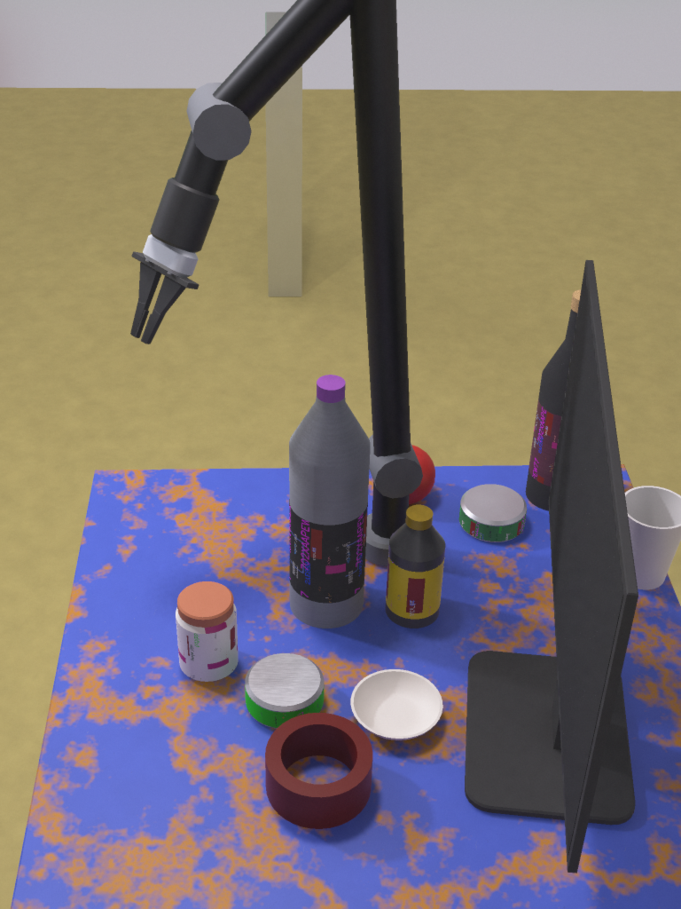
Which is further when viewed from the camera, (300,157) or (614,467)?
(300,157)

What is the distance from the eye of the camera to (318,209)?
457.0 centimetres

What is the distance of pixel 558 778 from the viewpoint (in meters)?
1.24

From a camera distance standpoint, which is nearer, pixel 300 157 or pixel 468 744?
pixel 468 744

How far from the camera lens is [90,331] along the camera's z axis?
380.2cm

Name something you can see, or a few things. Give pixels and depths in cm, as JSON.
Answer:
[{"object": "can", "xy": [492, 513], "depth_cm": 154.4}, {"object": "cup", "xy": [650, 539], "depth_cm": 142.8}]

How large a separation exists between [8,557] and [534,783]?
77.50 inches

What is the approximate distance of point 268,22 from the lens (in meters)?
3.90

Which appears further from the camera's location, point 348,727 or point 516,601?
point 516,601

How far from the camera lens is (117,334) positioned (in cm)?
379.3

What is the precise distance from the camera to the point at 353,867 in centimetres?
115.8

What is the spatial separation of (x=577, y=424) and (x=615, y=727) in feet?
1.11

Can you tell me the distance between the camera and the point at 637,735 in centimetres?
129.8

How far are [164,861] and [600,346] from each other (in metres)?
0.63

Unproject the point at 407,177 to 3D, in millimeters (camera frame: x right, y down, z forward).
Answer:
(265, -1093, 4823)

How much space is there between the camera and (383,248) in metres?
1.26

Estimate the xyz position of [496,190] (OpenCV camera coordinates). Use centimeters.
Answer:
(60.6, -102.7, 474.4)

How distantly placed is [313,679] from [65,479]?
200.8cm
